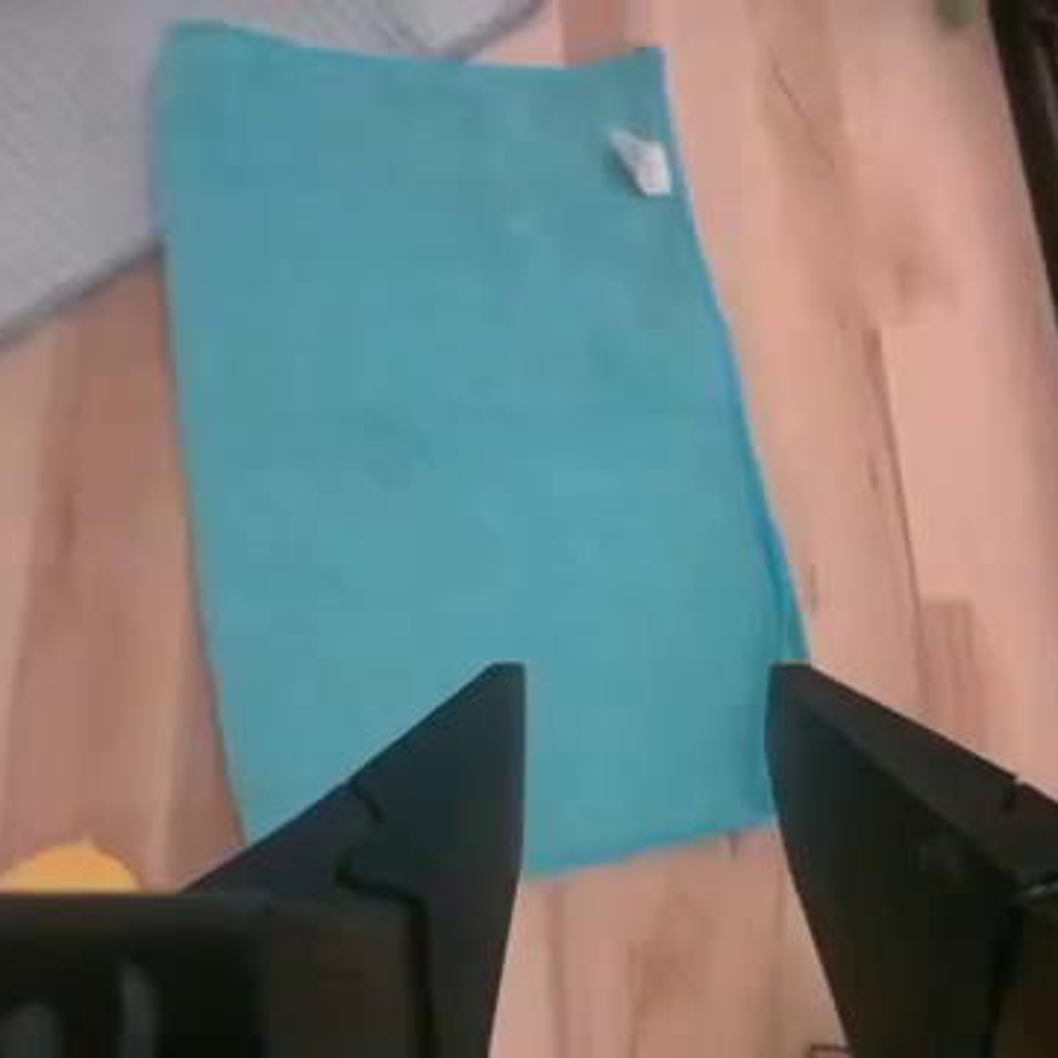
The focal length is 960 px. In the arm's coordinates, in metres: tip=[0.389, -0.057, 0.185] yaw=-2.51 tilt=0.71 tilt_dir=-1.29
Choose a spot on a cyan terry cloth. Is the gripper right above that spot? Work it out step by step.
Cyan terry cloth: pixel (477, 483)
Where the gripper would land: (410, 780)
Error right in the image ~ 0.019 m
Error up in the image ~ 0.099 m
Image right, in the arm's axes = (cos(yaw), sin(yaw)) = (cos(-2.51), sin(-2.51)) = (-0.807, -0.590)
Image up, in the arm's axes = (-sin(yaw), cos(yaw)) = (0.590, -0.807)
Move = error right * image right + error up * image up = 0.019 * (-0.807, -0.590) + 0.099 * (0.590, -0.807) = (0.043, -0.091) m
Target = tip + move = (0.389, -0.057) + (0.043, -0.091) = (0.432, -0.148) m
Distance to move = sqrt(0.043**2 + (-0.091)**2) = 0.101 m
Lined up (within 0.02 m)? 0.101 >= 0.02, so no
